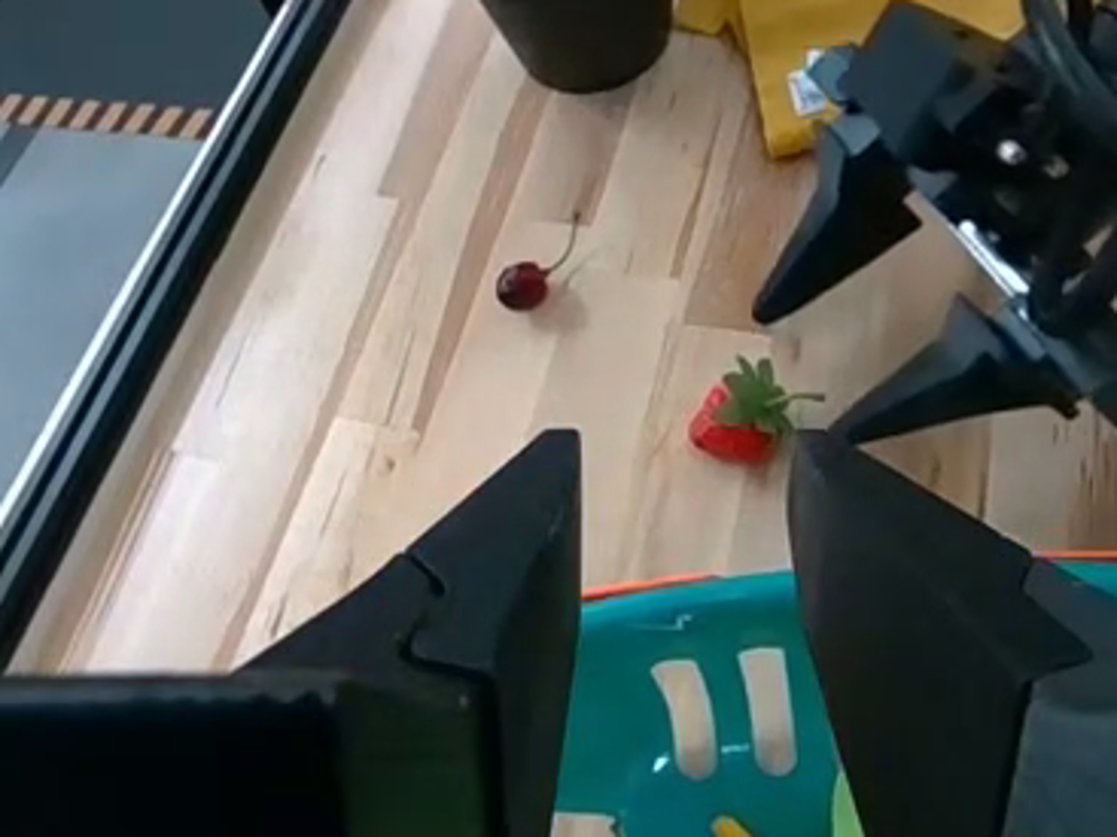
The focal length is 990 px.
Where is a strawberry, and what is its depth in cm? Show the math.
Position in the image: (738, 427)
Edge pixels: (711, 456), (774, 385)
Span in the image = √((774 − 711)² + (456 − 385)²) = 95 px
Actual span ≈ 3.7 cm
Depth = focal length × actual span / span in the image = 990 × 3.7 / 95 = 38.6 cm
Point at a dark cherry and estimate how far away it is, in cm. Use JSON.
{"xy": [521, 281], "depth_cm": 42.6}
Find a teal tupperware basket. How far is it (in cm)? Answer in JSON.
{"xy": [710, 619], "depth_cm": 26.5}
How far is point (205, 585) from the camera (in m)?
0.396
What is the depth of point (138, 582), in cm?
40.2
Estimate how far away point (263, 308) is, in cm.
46.6
